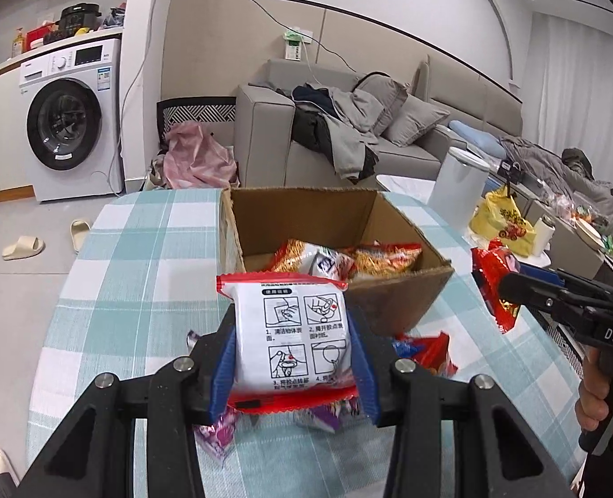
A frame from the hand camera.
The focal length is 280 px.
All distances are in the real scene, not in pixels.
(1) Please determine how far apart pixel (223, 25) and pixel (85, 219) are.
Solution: 1.73 meters
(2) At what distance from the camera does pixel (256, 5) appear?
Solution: 1.48 meters
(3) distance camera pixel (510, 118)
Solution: 2.78 meters
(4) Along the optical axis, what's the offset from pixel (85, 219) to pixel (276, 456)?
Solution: -1.07 meters
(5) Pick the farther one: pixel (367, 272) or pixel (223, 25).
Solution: pixel (223, 25)
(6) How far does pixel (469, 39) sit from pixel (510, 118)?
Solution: 1.36 meters
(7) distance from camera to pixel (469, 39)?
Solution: 2.06 meters
